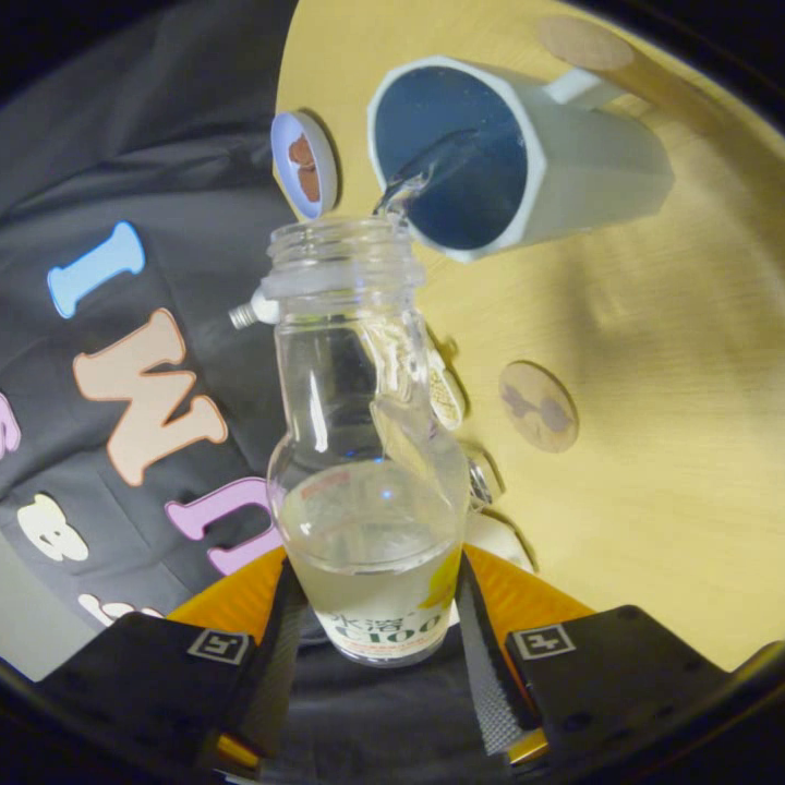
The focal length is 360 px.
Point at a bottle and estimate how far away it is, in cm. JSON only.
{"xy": [369, 465], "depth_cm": 9.1}
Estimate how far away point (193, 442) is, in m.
0.69
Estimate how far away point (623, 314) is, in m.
0.18
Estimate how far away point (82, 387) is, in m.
0.61
